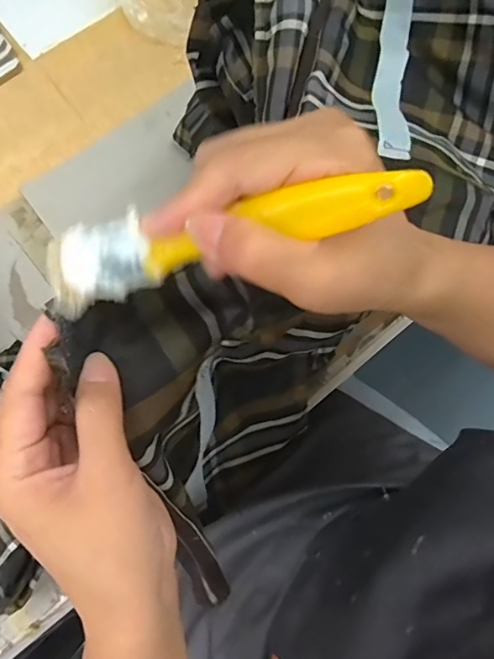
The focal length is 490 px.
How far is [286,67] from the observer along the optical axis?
359mm

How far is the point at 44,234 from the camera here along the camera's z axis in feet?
1.935

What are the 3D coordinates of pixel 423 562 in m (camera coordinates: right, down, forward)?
(0.102, 0.135, 0.285)

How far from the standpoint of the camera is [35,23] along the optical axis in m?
0.684

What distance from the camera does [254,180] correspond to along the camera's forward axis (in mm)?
174

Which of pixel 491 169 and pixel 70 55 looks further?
pixel 70 55

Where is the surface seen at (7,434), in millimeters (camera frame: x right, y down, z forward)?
(-99, 44, 205)

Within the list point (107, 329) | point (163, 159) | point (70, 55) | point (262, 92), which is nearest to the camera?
point (107, 329)

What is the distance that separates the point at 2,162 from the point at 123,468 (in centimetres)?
54.8

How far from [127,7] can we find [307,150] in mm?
648

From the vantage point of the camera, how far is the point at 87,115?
2.103ft

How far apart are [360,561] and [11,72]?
710 mm

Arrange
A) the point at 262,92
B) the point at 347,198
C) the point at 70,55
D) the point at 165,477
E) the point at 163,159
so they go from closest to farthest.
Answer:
1. the point at 347,198
2. the point at 165,477
3. the point at 262,92
4. the point at 163,159
5. the point at 70,55

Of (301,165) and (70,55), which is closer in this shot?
(301,165)

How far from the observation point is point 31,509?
0.201 meters

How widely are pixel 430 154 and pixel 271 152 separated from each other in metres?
0.238

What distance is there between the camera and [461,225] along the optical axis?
0.352 m

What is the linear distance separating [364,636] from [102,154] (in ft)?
1.892

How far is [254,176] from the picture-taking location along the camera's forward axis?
17.3 centimetres

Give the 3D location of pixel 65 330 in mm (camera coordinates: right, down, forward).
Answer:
(-80, 1, 216)

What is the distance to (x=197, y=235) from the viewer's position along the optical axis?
18.3 cm

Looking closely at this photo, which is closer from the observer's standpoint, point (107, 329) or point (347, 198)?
point (347, 198)
